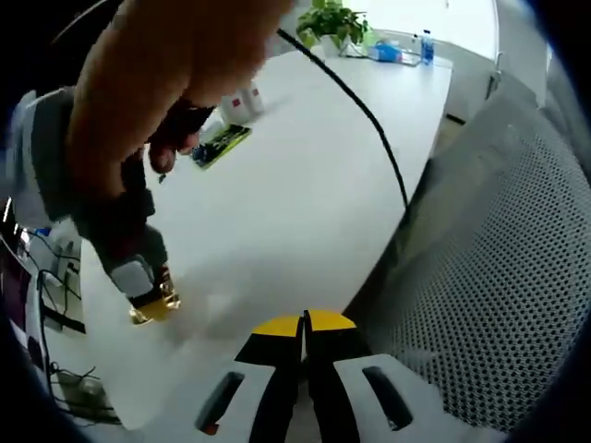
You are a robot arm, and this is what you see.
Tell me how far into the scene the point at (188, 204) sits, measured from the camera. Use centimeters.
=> Approx. 25.2 cm.
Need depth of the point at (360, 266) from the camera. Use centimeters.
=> Approx. 16.2 cm.
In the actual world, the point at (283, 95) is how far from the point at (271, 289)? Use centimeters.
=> Approx. 45.3 cm.
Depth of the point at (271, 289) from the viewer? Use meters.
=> Approx. 0.165 m.
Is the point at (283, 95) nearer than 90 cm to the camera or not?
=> Yes.
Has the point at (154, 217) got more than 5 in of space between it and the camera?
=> Yes.
